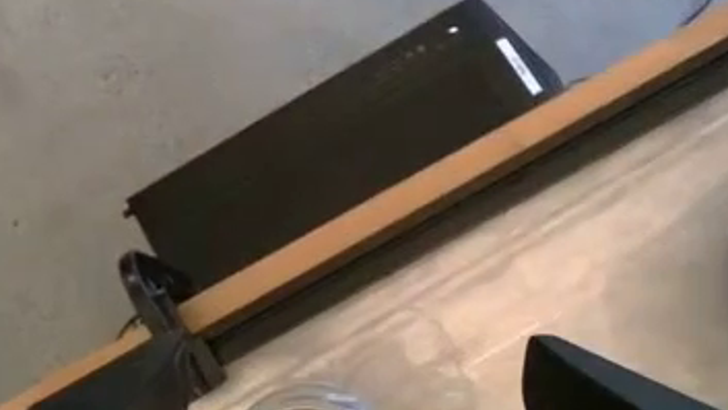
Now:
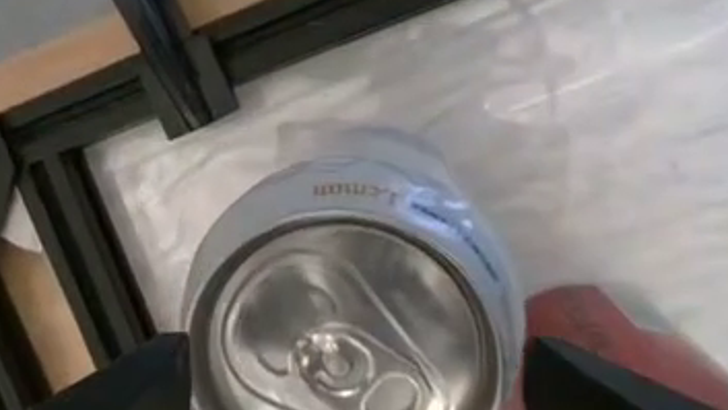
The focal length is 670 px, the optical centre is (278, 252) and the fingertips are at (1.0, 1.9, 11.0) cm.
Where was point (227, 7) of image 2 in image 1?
[212, 317]
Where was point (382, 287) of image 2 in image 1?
out of view
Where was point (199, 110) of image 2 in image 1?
[199, 382]
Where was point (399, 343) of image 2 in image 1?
out of view
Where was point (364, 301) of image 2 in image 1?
out of view
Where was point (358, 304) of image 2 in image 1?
out of view
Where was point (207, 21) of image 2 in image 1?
[200, 328]
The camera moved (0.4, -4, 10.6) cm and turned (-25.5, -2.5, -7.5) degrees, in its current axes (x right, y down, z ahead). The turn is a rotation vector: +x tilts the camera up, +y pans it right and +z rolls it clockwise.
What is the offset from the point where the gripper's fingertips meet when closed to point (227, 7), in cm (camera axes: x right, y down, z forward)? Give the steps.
In image 1: (212, 317)
Lens distortion: small
With the camera's turn undone = (212, 317) rotated by (25.5, 2.5, 7.5) degrees = (251, 2)
Parallax in x = 251 − 227 = 24 px
Pixels from centre = 251 − 278 = -27 px
Depth = (focal length × move right − pixels from centre × move ahead) ÷ parallax = (670 × 0.4 − (-27) × 10.6) ÷ 24 = (268 − (-286.2)) ÷ 24 = 554.2 ÷ 24 = 23.1 cm
Right of the camera = (x − centre x) × depth ÷ focal length = (227 − 278) × 23.1 ÷ 670 = -1.8 cm
Down from the camera = (y − centre y) × depth ÷ focal length = (7 − 252) × 23.1 ÷ 670 = -8.4 cm
Offset = (right, down, depth) − fingertips = (-1.8, -8.4, 23.1) − (1.0, 1.9, 11.0) = (-2.8, -10.3, 12.1) cm
Between the fingers? no
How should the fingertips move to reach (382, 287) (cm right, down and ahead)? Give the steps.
In image 1: out of view, so can't triangulate
Depth by eye ≈ 11.7 cm
Right of the camera = (x − centre x) × depth ÷ focal length = (382 − 278) × 11.7 ÷ 670 = 1.8 cm
Down from the camera = (y − centre y) × depth ÷ focal length = (287 − 252) × 11.7 ÷ 670 = 0.6 cm
Offset = (right, down, depth) − fingertips = (1.8, 0.6, 11.7) − (1.0, 1.9, 11.0) = (0.8, -1.3, 0.7) cm
Between the fingers? maybe
